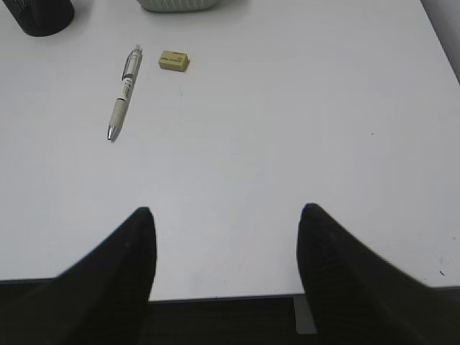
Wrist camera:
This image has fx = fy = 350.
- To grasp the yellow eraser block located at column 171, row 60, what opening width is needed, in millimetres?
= 22
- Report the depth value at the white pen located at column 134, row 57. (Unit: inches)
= 17.5
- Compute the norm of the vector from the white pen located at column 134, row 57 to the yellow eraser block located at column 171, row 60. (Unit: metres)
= 0.050
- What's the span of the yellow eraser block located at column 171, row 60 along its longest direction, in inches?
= 1.4
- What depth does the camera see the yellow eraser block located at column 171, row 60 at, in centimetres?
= 43.3
